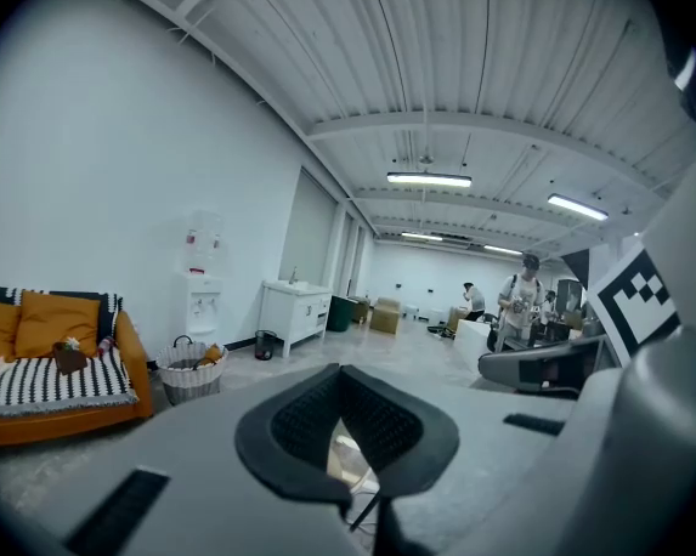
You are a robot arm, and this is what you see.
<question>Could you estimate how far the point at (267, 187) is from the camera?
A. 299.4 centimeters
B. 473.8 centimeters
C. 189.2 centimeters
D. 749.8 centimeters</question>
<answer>C</answer>
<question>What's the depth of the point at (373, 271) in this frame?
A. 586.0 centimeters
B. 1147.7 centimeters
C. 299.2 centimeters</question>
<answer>A</answer>
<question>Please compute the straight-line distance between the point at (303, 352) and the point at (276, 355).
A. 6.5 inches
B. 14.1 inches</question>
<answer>B</answer>
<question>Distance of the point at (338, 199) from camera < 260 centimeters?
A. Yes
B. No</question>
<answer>B</answer>
